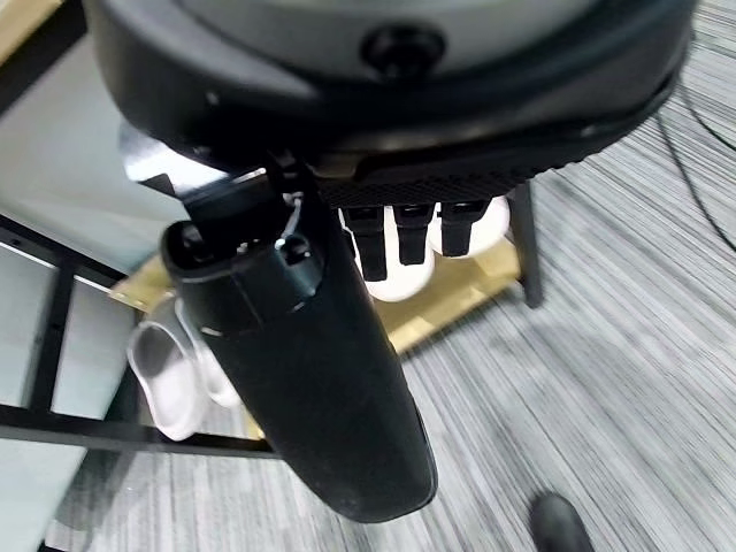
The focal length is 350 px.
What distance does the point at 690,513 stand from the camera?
43.8cm

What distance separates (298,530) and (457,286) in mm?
520

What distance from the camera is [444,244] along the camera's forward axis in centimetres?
14.9

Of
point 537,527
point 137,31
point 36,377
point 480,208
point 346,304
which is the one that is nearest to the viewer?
point 137,31

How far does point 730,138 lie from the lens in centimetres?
58.0

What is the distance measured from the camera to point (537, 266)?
53.6 cm

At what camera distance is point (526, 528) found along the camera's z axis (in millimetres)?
502

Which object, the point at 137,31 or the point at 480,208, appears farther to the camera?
the point at 480,208

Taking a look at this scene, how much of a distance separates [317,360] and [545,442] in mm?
595

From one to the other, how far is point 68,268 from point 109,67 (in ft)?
1.892

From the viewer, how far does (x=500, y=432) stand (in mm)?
562

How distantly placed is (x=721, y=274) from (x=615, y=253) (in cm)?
14.0

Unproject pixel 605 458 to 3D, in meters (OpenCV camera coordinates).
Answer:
(0.344, 0.251, 0.499)

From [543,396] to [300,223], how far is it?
610 mm

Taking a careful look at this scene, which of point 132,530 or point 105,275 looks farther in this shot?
point 132,530

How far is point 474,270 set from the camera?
0.564m

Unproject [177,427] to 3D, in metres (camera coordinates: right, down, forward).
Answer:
(-0.226, 0.168, 0.409)

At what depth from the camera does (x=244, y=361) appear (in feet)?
0.205

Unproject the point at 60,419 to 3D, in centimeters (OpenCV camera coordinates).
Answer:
(-32.9, 14.3, 36.5)

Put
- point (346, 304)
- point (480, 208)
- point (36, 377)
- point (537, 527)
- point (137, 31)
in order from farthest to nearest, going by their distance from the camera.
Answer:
1. point (537, 527)
2. point (36, 377)
3. point (480, 208)
4. point (346, 304)
5. point (137, 31)

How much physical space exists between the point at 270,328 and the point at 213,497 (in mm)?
840

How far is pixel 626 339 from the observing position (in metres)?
0.546

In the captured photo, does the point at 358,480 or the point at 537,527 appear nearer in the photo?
the point at 358,480
